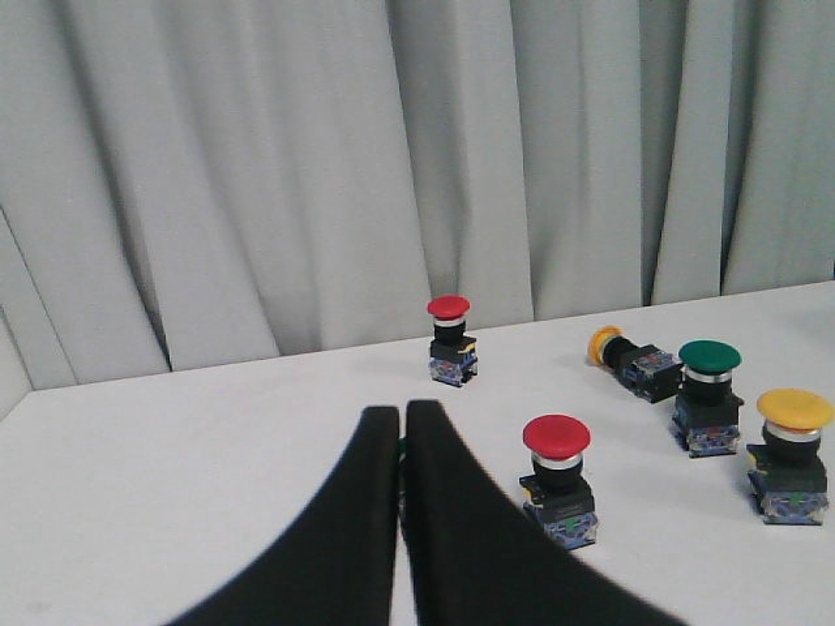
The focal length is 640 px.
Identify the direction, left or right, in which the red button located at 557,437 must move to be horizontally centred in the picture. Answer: left
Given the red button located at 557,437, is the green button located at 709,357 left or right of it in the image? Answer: right
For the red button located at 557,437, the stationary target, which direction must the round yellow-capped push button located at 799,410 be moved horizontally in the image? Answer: left
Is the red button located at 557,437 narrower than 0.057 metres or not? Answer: Yes
